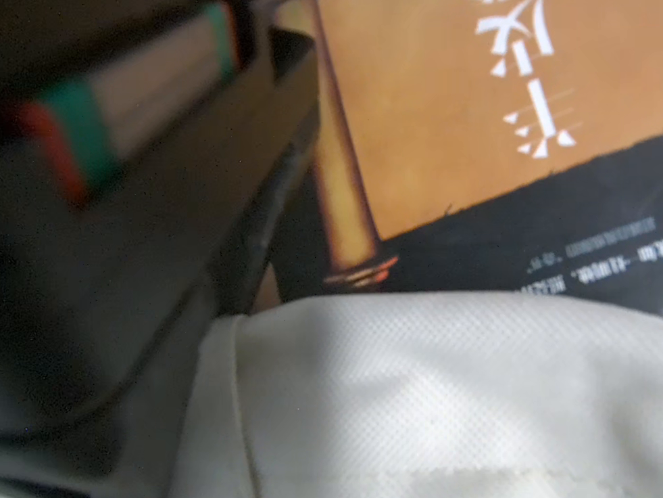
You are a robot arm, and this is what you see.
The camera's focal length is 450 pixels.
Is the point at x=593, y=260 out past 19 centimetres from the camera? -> no
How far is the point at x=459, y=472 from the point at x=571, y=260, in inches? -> 1.7 inches
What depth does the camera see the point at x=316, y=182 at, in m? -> 0.107 metres
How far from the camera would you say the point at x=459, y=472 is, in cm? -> 7.3 centimetres
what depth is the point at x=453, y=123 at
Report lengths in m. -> 0.096 metres
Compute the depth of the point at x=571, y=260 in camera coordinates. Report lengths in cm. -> 8.1 centimetres
